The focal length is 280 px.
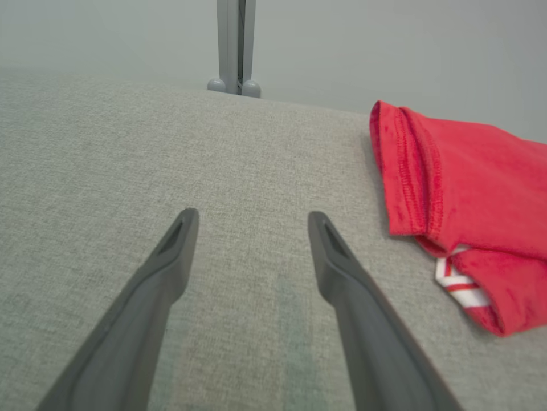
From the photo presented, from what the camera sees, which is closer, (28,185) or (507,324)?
(507,324)

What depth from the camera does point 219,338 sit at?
117 mm

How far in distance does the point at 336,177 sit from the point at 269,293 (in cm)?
10.0

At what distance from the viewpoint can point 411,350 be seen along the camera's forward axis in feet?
0.208

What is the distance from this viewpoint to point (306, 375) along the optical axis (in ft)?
0.370

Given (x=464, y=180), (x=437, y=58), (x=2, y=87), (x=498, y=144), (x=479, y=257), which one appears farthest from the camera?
(x=437, y=58)

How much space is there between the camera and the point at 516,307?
0.417 feet

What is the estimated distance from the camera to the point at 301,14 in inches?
18.09

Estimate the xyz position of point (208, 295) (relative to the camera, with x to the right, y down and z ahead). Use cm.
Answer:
(-3.0, 4.2, 12.8)

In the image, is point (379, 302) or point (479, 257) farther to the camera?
point (479, 257)

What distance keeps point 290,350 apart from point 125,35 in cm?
62.5

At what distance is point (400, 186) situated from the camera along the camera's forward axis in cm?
17.4

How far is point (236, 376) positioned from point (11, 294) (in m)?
0.108

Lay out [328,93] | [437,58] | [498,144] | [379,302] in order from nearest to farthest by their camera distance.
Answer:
1. [379,302]
2. [498,144]
3. [437,58]
4. [328,93]

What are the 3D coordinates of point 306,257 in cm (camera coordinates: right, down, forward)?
(1.7, 2.7, 14.8)

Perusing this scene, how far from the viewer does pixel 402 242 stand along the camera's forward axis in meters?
0.164

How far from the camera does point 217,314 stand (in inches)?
4.85

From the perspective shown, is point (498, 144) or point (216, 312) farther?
point (498, 144)

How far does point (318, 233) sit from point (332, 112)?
0.209 meters

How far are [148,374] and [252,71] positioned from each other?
1.868 feet

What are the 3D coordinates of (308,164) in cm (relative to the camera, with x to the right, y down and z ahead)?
(2.5, -3.0, 20.4)

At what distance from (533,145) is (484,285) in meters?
0.160

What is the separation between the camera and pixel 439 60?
47.8cm
